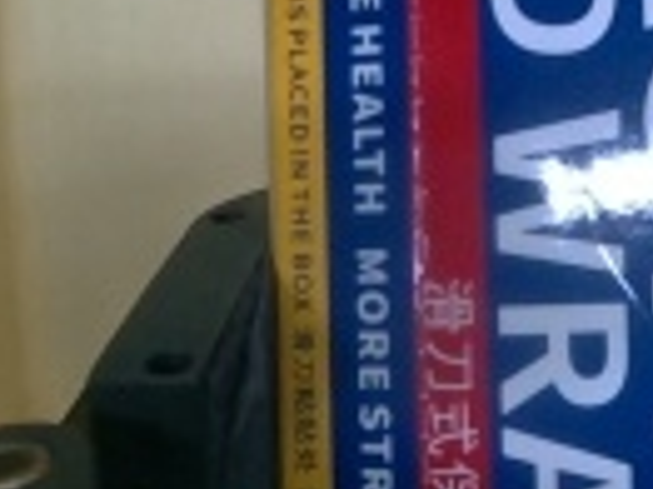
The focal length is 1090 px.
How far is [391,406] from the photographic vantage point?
8.5 cm

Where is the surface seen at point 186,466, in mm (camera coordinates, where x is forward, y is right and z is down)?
(74, -9, 15)

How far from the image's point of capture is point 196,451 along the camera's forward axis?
7.4cm

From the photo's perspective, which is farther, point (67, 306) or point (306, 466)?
point (67, 306)

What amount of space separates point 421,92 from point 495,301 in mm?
17

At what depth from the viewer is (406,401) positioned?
3.33 inches

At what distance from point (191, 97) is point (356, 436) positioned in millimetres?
197

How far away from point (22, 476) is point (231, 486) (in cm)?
1.4

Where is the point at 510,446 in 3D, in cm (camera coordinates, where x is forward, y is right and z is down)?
(8.4, 1.5, 1.6)

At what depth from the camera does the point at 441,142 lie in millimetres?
85

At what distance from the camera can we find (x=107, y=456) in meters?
0.075

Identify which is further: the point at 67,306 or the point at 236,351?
the point at 67,306

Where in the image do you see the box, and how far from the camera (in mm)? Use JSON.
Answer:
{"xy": [610, 222], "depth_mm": 84}

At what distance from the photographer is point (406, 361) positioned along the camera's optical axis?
0.085 meters

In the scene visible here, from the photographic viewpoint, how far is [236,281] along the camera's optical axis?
0.084 m

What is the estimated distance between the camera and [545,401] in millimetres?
84

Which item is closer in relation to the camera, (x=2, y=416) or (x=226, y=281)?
(x=226, y=281)

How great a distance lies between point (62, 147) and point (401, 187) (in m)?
0.198
